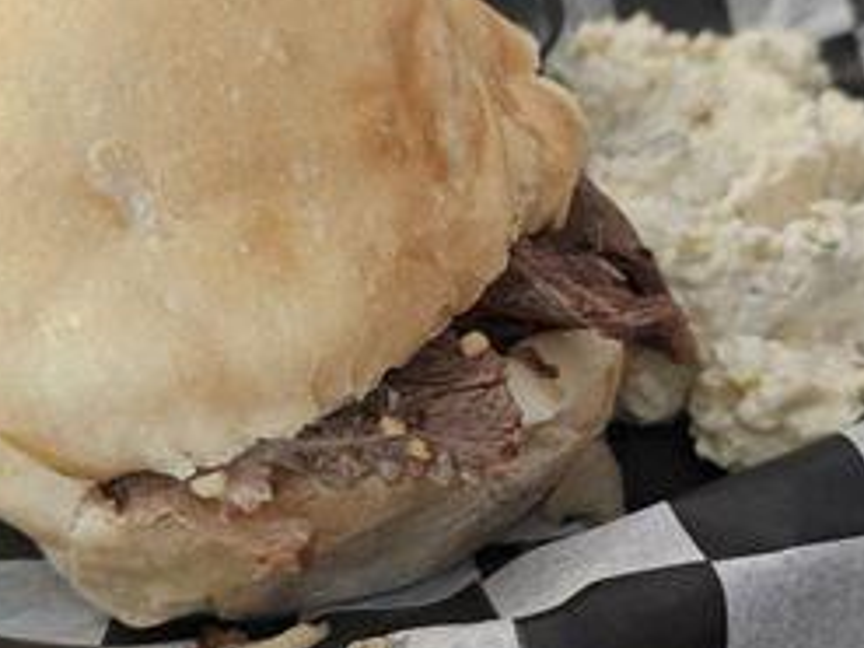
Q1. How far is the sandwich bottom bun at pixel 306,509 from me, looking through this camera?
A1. Roughly 29 cm.

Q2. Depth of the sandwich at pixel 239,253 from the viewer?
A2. Roughly 28 cm.

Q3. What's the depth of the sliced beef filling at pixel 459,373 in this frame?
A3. Roughly 30 cm.

